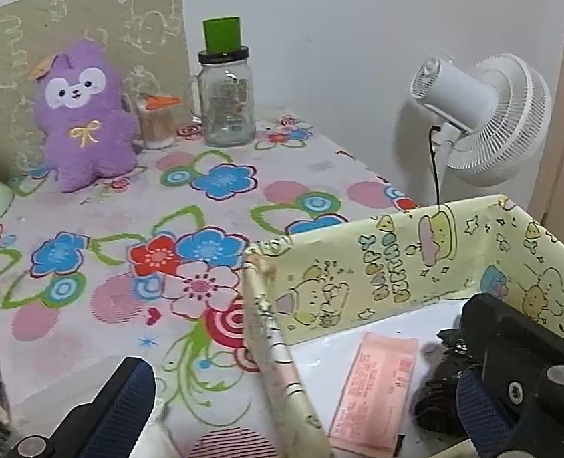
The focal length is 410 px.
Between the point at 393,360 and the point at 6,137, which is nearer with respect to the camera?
the point at 393,360

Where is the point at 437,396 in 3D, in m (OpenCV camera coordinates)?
(0.091, 0.098, 0.217)

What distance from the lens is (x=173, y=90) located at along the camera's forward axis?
2.193 ft

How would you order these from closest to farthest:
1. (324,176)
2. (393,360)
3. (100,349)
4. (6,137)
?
(393,360) < (100,349) < (324,176) < (6,137)

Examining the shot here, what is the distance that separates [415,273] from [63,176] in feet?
1.572

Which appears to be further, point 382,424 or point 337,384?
point 337,384

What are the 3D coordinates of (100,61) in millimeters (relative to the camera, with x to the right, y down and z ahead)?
(-276, -255, 545)

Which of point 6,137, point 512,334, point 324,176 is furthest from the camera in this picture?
point 6,137

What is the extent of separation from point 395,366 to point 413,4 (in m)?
0.782

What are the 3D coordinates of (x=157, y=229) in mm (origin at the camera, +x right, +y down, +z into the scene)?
(-137, 0, 438)

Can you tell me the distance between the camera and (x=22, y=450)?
66 mm

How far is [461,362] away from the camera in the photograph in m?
0.229

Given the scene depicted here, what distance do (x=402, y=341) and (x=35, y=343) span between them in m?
0.306

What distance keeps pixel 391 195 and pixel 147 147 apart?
1.267ft

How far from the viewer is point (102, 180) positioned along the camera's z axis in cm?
54.9

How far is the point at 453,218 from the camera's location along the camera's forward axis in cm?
26.8

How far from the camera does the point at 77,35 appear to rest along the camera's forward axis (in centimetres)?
54.9

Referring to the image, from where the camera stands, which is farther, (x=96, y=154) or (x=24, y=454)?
(x=96, y=154)

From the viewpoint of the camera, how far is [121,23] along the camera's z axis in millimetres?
570

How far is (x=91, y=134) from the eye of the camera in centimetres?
51.6

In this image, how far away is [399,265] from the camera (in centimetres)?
27.2

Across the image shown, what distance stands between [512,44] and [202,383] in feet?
3.610

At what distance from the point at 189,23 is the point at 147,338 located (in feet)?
1.748
